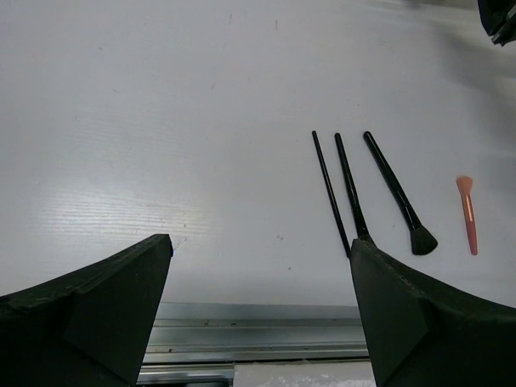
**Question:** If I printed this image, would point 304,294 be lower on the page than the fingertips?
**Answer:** Yes

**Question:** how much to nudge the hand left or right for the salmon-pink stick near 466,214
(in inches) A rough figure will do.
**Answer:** Right: 11 inches

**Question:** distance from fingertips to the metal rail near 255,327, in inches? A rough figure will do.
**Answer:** ~12 inches

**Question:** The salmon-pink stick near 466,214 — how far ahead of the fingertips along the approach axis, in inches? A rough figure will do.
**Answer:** ~9 inches

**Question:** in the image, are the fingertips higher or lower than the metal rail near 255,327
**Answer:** Higher

